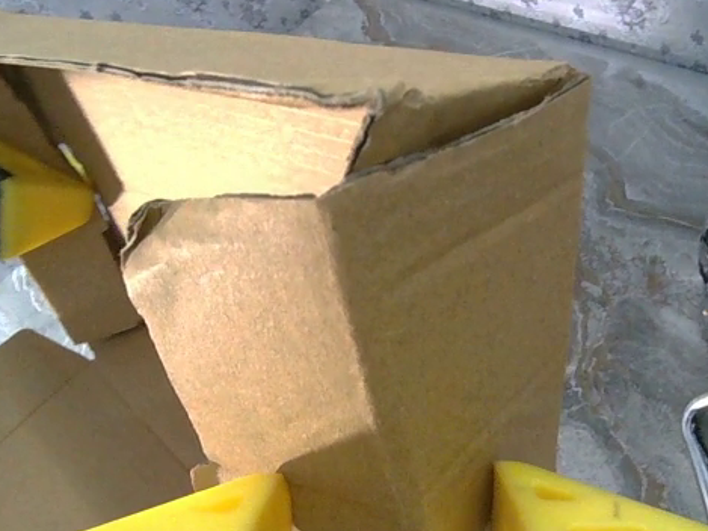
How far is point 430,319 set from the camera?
7.1cm

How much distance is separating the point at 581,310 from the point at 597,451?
0.098 m

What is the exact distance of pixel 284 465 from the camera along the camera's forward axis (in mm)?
86

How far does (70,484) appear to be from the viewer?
0.213 metres

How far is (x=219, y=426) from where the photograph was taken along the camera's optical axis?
0.300 ft

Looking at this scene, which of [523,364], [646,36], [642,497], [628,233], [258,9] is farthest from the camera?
[258,9]

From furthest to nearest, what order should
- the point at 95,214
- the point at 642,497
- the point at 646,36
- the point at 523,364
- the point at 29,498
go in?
the point at 646,36, the point at 642,497, the point at 95,214, the point at 29,498, the point at 523,364

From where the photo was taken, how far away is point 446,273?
0.231ft

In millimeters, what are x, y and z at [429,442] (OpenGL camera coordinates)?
(10, -23, -75)

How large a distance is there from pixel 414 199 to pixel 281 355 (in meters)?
0.026

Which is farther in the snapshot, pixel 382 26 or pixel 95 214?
pixel 382 26

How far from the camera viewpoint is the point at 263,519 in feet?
0.259

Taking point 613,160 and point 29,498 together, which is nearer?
point 29,498

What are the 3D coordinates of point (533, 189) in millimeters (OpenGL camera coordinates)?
(24, 10, -77)

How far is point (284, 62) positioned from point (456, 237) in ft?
0.120

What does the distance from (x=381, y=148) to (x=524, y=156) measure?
0.021 meters

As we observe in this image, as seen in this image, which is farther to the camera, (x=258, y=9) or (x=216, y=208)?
(x=258, y=9)

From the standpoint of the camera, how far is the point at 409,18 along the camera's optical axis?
67.7 centimetres

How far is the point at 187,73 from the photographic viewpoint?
0.090 meters

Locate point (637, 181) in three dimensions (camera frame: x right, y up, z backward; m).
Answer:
(0.215, 0.064, -0.437)

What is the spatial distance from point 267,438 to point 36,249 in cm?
19.8

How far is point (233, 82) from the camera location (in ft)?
0.269
